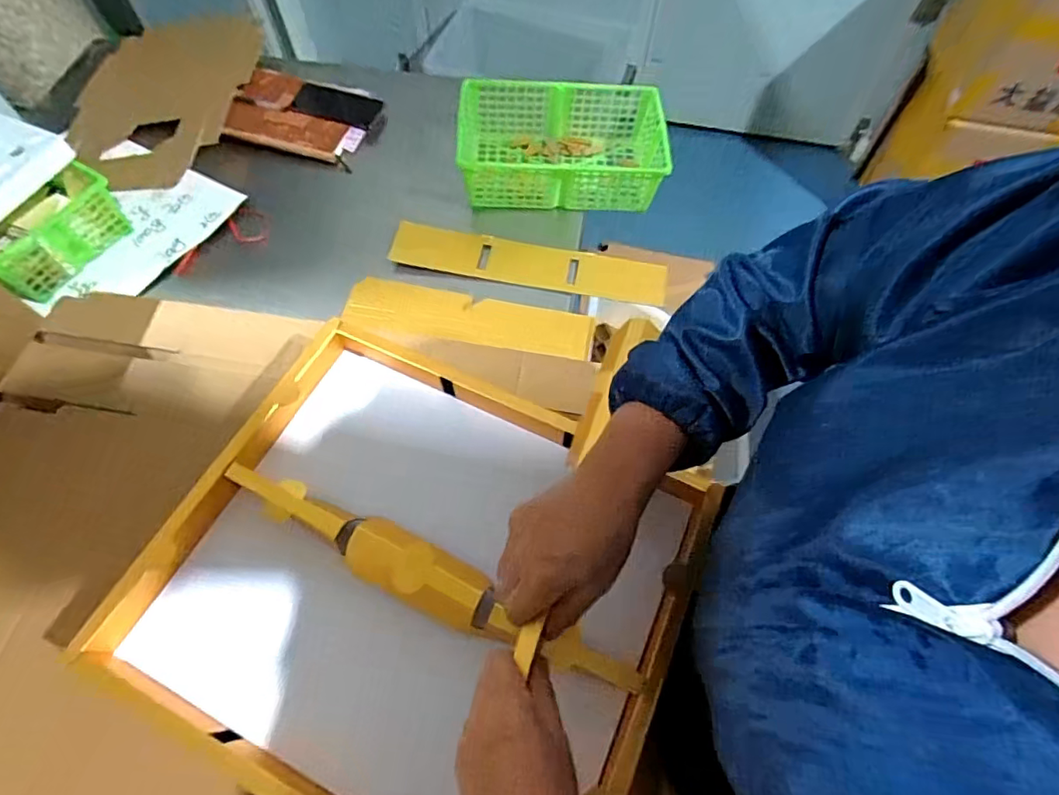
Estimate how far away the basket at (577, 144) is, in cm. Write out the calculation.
Opposite edges: (456, 144), (671, 148)
True size ≈ 36.7 cm
Apparent size = sqrt((671 - 456)^2 + (148 - 144)^2) = 215 px
Focal length ≈ 540 px
Distance = focal length * true size / apparent size = 540 * 36.7 / 215 = 92.2 cm
